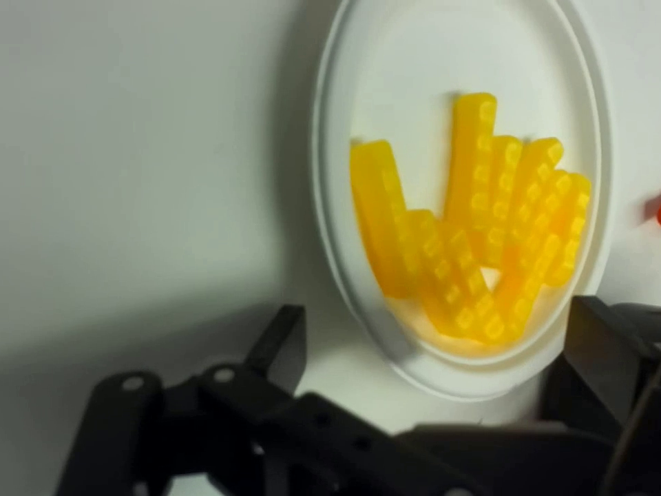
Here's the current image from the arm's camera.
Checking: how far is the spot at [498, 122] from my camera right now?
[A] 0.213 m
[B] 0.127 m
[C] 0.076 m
A
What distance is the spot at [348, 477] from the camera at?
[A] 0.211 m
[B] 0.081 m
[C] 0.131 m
B
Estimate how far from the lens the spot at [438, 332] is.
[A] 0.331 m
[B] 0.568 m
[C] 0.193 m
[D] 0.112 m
C
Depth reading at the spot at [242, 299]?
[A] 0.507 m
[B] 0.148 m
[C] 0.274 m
B
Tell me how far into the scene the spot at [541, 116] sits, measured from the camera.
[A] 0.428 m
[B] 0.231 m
B
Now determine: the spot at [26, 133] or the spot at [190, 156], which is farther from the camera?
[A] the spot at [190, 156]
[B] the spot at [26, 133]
A
